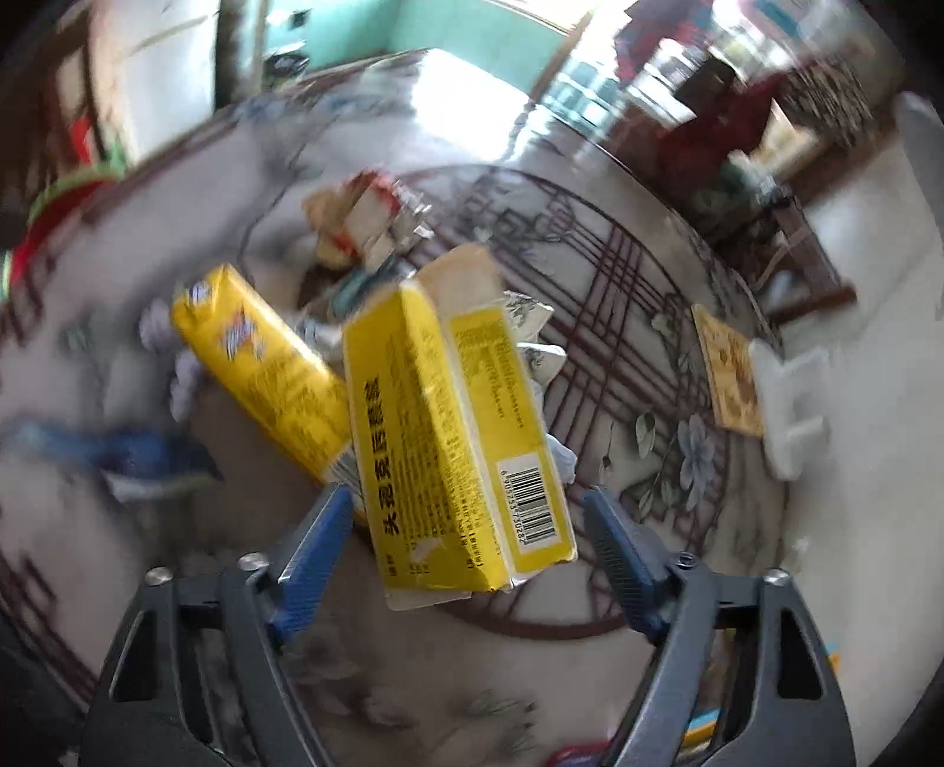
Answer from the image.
Q: If the yellow carton @ (x=464, y=494) and the barcode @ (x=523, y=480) were each laid flat in a case, which would need the shorter case, the yellow carton @ (x=464, y=494) or the barcode?
A: the barcode
Q: If the yellow carton @ (x=464, y=494) were tagged 'small' and the barcode tagged 'large', would the tags be wrong?
A: yes
